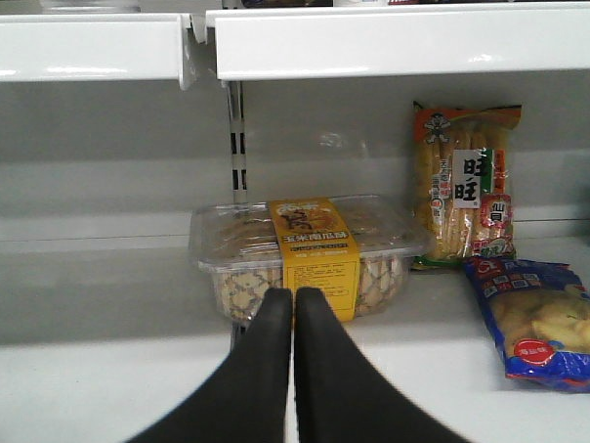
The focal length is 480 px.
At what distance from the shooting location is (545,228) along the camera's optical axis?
0.690 metres

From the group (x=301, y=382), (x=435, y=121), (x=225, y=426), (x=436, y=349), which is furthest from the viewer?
(x=435, y=121)

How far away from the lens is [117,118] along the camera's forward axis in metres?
0.594

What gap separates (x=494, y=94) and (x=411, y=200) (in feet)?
0.557

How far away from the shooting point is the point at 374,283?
1.608 feet

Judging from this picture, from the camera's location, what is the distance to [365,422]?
6.5 centimetres

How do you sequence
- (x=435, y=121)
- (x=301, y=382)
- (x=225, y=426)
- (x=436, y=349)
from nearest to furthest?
(x=225, y=426), (x=301, y=382), (x=436, y=349), (x=435, y=121)

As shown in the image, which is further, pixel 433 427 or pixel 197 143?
pixel 197 143

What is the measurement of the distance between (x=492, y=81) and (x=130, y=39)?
51.3 centimetres

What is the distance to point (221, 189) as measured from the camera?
0.637 m

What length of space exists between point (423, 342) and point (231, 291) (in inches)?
7.62

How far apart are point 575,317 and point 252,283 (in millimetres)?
298

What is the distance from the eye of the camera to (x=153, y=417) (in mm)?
396

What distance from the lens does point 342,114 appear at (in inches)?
23.98

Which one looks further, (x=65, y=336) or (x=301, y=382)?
(x=65, y=336)

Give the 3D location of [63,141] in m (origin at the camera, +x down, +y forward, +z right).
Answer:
(-0.101, 0.603, -0.290)

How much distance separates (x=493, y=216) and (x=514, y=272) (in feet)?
0.296

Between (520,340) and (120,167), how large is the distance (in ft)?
1.628

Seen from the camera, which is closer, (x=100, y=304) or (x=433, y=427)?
(x=433, y=427)

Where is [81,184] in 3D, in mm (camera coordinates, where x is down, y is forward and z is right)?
(-49, 630, -278)

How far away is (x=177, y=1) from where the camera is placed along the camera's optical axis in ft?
1.780

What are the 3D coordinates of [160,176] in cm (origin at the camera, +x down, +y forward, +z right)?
(-5.9, 62.9, -17.6)

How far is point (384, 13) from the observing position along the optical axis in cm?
21.9
